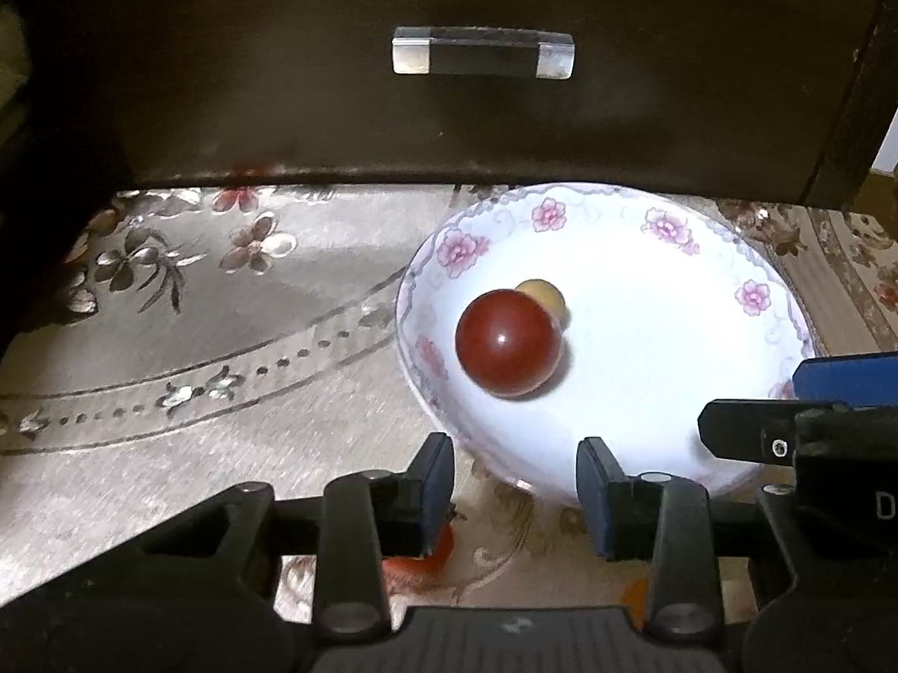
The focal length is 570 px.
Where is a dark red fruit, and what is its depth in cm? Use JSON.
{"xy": [509, 342], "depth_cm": 21.1}
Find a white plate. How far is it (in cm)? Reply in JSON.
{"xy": [683, 318], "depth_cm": 26.5}
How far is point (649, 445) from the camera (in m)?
0.217
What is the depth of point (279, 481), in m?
0.197
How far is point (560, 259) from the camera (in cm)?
28.4
